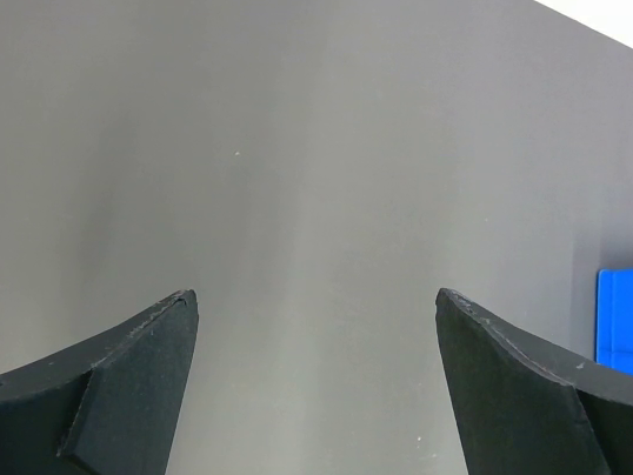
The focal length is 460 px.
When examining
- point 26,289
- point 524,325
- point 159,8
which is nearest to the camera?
point 26,289

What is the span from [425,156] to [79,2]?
0.31 m

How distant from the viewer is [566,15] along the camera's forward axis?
0.53 m

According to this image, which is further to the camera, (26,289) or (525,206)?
(525,206)

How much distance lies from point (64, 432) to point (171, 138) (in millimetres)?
311

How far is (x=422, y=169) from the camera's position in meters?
0.43

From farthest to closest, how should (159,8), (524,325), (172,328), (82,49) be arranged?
(524,325) > (159,8) > (82,49) > (172,328)

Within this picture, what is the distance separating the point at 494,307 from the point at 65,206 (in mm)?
377

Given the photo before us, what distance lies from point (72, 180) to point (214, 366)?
0.557 ft

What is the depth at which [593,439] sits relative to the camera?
0.208 ft

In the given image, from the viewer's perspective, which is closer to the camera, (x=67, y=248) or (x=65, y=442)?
(x=65, y=442)

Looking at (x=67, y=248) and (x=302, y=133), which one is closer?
(x=67, y=248)

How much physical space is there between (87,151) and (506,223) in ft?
1.25

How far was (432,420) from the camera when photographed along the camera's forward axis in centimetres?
39.8

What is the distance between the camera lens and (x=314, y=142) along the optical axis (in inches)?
15.59

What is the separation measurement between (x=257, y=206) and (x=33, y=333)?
18.1 cm

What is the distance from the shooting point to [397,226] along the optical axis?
41.3cm

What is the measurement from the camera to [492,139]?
46.6 cm

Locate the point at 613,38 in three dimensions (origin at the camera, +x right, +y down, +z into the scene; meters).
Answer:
(0.360, -0.242, 0.556)

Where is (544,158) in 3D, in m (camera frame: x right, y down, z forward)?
(0.242, -0.084, 0.488)

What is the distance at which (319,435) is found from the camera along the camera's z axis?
36.2 centimetres

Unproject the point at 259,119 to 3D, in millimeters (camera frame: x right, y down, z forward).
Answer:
(-47, -98, 382)

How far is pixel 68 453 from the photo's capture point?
0.239 feet
